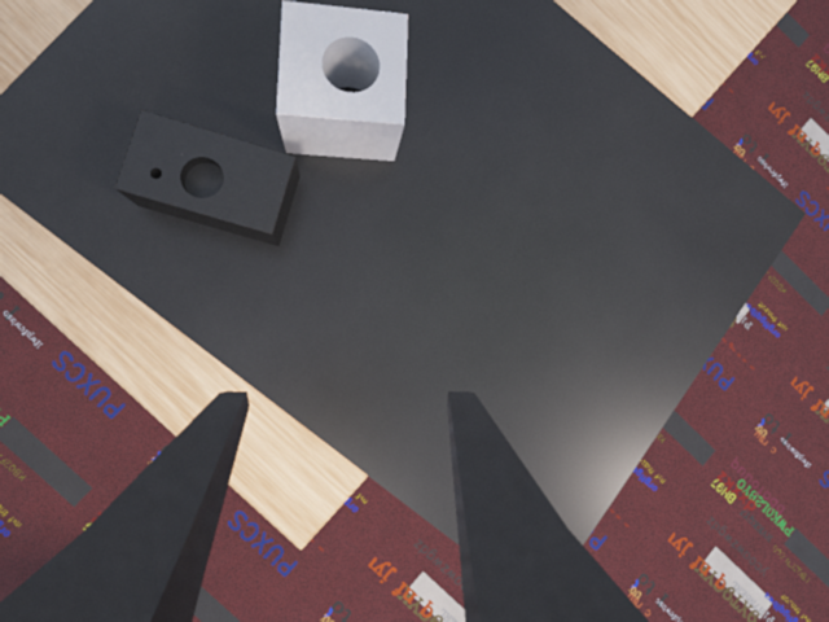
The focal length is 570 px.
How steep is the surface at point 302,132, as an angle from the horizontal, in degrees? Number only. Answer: 90
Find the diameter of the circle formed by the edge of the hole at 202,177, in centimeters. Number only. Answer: 2
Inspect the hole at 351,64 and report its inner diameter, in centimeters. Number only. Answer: 3
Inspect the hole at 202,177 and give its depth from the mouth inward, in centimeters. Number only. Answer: 1
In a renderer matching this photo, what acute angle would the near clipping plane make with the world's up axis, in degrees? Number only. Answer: 81
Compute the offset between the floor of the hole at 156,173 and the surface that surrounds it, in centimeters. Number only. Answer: 1
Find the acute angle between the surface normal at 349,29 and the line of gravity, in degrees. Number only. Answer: 0
